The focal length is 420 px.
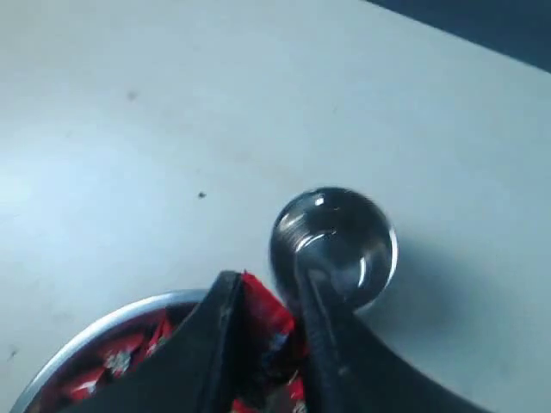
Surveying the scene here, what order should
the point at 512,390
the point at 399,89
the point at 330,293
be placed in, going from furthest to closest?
the point at 399,89, the point at 512,390, the point at 330,293

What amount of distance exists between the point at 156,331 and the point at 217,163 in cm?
12.7

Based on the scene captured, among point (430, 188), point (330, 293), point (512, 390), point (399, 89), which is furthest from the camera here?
point (399, 89)

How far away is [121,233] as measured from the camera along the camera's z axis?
31.4 cm

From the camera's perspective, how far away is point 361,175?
12.10 inches

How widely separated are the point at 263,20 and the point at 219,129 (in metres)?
0.106

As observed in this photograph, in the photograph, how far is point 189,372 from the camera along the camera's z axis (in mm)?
70

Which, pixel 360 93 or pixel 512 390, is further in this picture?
pixel 360 93

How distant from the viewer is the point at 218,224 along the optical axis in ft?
1.011

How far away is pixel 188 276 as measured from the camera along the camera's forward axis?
0.298m

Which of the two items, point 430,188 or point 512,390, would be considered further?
point 430,188

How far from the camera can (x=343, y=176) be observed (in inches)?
12.15

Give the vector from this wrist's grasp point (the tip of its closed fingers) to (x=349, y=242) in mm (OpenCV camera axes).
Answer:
(45, 0, 134)

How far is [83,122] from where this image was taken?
351mm

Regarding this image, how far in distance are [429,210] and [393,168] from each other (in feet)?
0.127

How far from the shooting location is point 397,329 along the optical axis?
0.888 ft

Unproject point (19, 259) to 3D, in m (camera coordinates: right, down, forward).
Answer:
(-0.189, 0.052, 0.317)

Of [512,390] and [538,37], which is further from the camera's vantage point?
[538,37]

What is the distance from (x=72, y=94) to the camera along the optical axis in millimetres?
361

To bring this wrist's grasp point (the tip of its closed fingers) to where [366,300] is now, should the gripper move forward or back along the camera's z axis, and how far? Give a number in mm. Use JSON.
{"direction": "forward", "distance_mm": 91}

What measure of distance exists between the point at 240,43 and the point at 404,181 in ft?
0.579

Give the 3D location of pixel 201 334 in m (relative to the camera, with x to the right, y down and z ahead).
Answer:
(-0.014, 0.028, 0.083)

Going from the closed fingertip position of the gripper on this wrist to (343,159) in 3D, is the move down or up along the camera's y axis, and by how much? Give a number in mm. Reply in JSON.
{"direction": "up", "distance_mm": 54}

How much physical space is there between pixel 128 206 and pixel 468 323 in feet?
0.813

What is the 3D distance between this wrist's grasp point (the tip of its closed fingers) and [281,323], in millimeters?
13

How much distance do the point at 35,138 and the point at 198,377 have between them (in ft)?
1.130

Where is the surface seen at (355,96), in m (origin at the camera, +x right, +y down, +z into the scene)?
(0.062, -0.071, 0.328)
